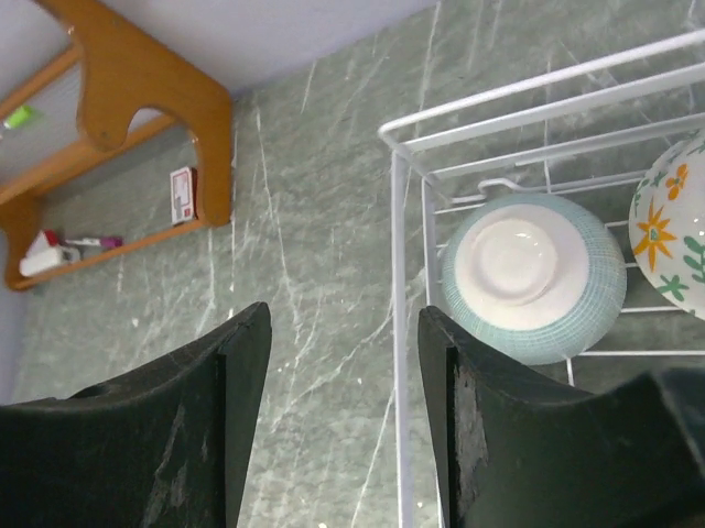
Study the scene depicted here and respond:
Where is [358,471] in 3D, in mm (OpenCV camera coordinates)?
(-2, 181, 371)

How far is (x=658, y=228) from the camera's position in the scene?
232mm

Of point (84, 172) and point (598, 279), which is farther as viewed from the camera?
point (84, 172)

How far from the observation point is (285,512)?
0.400 m

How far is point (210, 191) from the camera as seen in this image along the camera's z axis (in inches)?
19.61

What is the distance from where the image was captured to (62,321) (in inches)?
26.37

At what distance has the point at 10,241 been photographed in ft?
2.385

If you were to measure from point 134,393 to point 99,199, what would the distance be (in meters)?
0.716

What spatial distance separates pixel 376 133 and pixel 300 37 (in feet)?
0.492

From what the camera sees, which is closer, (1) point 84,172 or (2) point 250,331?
(2) point 250,331

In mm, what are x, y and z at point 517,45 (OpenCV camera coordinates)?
(136, -187, 373)

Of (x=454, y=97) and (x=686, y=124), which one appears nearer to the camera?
(x=686, y=124)

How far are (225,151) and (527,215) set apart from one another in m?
0.396

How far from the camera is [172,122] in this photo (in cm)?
59.3

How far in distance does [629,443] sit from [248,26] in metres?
0.515

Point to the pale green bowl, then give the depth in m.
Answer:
[534,275], 0.231 m

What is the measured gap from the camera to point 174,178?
0.543 m

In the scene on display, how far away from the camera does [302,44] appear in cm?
48.1
